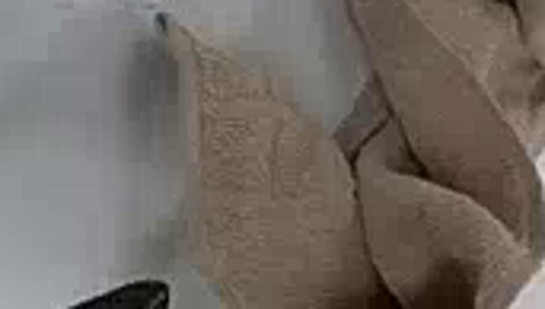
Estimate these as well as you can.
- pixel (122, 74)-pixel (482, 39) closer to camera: pixel (122, 74)
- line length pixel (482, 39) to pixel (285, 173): 0.110 meters
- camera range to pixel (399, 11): 0.272 meters
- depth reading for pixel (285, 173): 0.273 meters
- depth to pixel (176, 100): 0.271 meters
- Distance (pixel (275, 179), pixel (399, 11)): 0.083 meters
